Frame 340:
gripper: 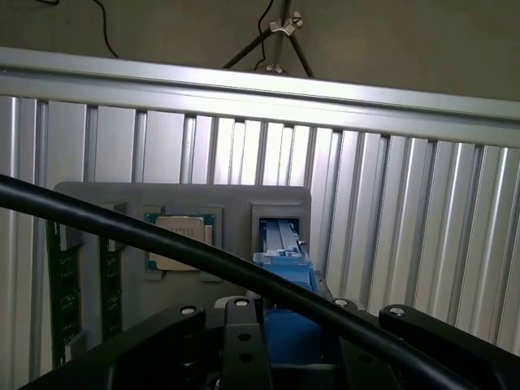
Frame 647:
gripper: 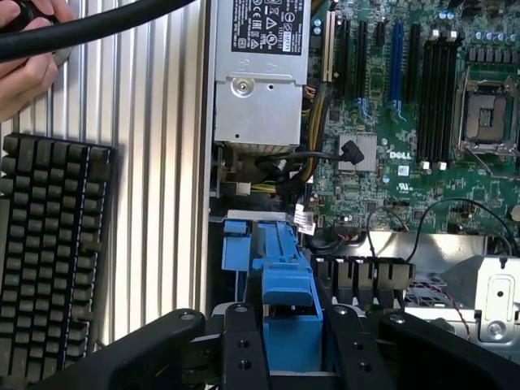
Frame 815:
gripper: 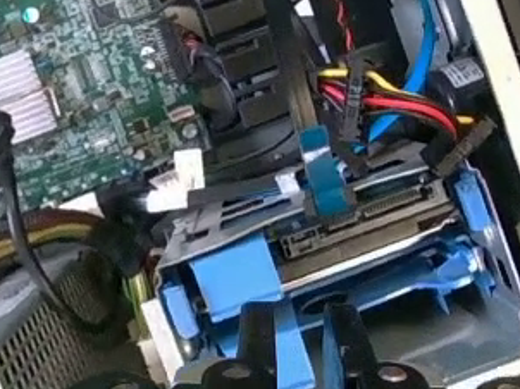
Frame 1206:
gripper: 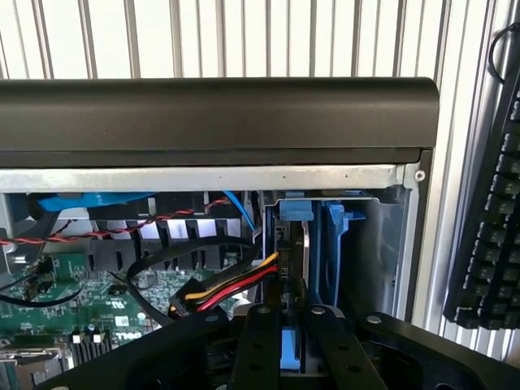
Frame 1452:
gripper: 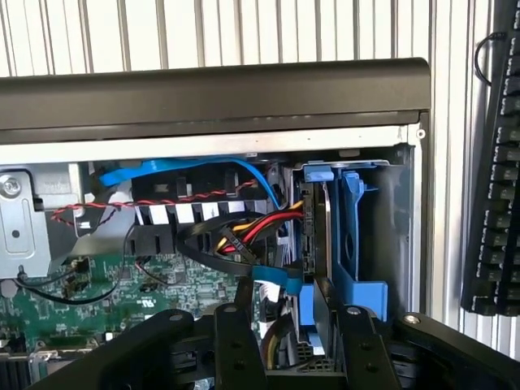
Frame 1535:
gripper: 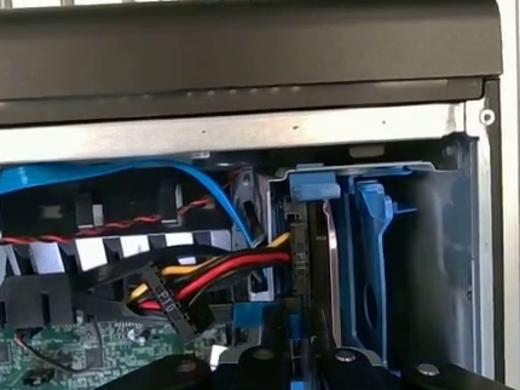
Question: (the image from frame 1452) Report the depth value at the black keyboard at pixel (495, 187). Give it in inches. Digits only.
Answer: 12.9

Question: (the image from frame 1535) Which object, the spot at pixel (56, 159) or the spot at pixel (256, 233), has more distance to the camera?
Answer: spot at pixel (256, 233)

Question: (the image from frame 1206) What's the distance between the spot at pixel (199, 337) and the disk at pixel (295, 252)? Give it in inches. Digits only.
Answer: 3.5

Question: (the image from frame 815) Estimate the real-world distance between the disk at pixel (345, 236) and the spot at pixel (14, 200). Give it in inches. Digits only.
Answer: 5.5

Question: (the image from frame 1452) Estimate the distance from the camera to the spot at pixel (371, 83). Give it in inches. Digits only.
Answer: 6.8

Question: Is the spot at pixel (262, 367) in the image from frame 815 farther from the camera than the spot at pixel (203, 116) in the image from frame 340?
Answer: No

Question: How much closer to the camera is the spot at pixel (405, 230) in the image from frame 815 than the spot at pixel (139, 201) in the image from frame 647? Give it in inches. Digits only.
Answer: 6.7

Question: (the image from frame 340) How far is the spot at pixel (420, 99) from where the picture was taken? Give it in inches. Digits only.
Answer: 10.1

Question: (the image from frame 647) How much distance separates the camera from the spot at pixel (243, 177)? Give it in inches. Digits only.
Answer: 15.2

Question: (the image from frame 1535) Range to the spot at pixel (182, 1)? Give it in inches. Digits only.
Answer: 6.0

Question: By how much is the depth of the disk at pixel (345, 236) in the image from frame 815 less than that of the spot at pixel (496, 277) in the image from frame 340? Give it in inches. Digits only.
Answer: 1.5

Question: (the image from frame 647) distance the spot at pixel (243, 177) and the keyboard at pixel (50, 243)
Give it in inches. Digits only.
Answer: 9.4

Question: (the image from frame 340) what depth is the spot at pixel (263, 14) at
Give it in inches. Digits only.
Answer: 41.6

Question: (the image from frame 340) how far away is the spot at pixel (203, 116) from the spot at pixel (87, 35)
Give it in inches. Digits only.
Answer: 41.4

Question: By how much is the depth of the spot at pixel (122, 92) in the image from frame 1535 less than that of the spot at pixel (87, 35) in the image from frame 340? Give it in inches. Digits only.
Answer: 35.2

